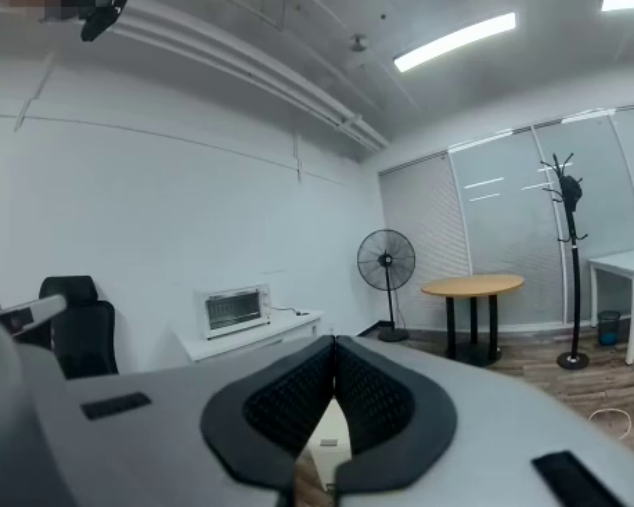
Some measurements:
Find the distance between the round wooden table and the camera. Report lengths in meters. 1.46 meters
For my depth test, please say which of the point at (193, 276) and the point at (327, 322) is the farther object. The point at (327, 322)
